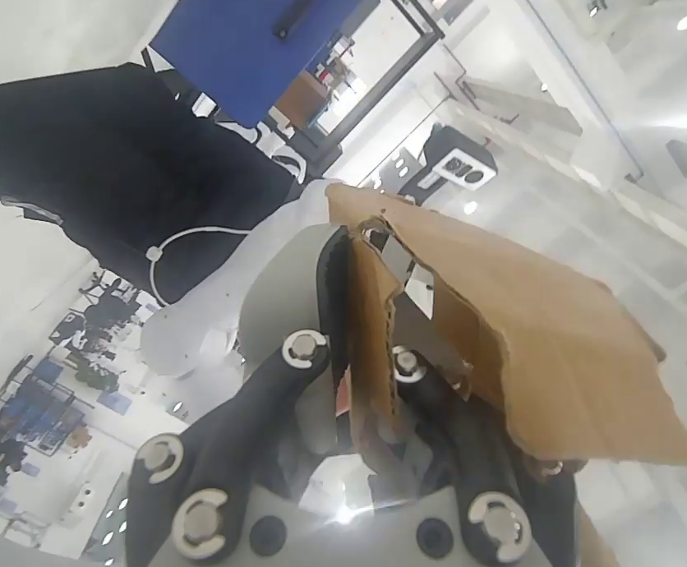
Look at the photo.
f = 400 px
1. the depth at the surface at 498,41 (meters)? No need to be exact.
approx. 6.24 meters
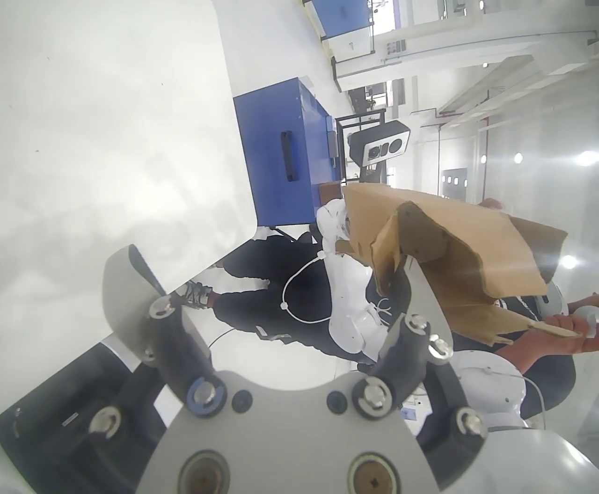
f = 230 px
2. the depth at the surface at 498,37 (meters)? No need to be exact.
approx. 3.64 meters
